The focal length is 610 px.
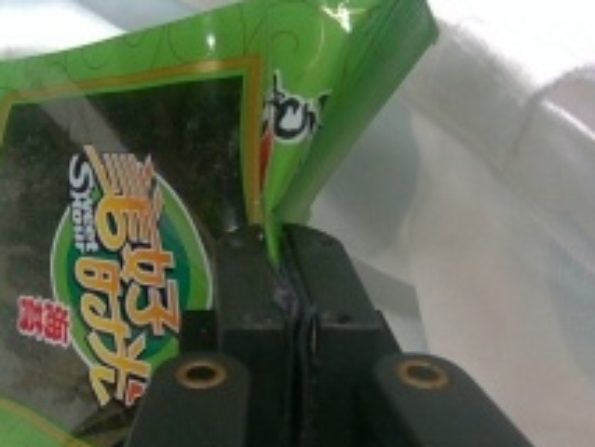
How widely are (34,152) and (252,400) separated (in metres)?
0.108

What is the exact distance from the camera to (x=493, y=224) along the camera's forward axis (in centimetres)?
17.1

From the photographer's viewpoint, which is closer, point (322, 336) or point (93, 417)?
point (322, 336)

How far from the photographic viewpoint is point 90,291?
0.139 m

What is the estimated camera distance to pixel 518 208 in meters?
0.152

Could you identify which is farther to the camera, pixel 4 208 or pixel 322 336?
pixel 4 208

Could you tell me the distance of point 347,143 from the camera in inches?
4.29

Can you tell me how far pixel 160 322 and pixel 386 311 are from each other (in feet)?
0.394

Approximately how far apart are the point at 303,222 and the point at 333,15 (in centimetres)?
3.8

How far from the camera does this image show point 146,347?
126 millimetres

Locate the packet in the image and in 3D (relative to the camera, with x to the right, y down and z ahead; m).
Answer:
(93, 213), at (-0.048, -0.002, 0.137)

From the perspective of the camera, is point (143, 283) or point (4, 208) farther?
point (4, 208)

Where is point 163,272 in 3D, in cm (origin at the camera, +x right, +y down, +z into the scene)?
(-2.8, 1.0, 12.3)

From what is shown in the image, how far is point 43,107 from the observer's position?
15.0 centimetres

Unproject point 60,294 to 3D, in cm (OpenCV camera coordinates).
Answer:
(-6.1, 1.8, 14.8)

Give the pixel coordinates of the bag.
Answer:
[540,255]

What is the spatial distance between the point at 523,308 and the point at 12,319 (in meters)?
0.141

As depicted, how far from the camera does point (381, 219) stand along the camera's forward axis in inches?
8.52

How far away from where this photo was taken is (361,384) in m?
0.076
